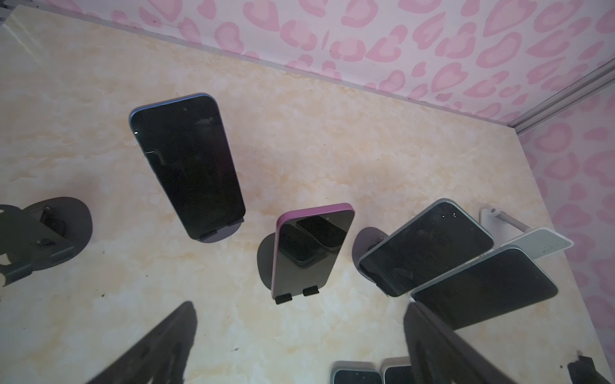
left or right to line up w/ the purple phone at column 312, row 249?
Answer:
Right.
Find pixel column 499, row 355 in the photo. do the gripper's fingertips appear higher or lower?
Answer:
Higher.
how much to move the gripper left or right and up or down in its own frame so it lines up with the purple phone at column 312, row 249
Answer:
0.6 in right and 2.1 in down.
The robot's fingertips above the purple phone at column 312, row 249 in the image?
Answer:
No.
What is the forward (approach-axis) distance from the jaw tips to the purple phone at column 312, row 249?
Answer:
About 4.0 in.
